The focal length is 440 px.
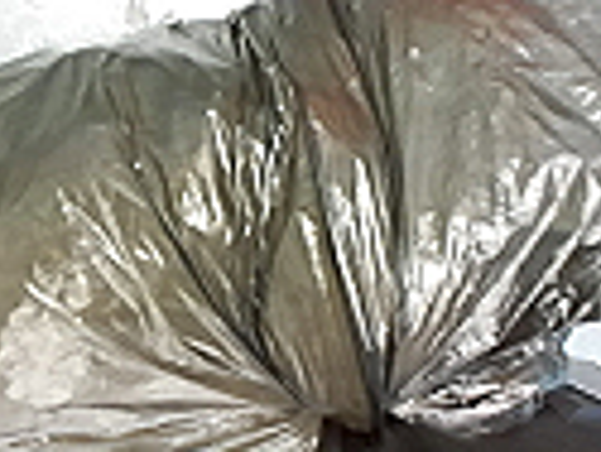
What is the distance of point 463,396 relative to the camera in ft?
0.428

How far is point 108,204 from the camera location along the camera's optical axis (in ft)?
0.396

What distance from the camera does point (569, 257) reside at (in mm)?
133

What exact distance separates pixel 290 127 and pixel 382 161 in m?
0.027

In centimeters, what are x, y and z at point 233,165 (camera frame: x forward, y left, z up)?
(12.5, 2.0, 1.7)

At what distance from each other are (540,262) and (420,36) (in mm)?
73

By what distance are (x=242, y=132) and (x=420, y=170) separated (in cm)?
5.1

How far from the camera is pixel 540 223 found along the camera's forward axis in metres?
0.127

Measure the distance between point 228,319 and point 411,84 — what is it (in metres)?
0.083

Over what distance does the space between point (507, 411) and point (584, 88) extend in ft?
0.324

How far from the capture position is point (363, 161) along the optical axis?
120 millimetres

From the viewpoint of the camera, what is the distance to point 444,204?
0.121m

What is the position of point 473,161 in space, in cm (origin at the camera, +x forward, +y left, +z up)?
(12.3, -4.7, 1.8)

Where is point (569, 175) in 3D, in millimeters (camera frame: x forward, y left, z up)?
(127, -75, 14)

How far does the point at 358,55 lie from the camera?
12.8 centimetres

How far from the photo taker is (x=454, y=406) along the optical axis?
5.13 inches

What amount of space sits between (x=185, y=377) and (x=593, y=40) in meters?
0.156

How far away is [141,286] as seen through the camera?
11.9 cm
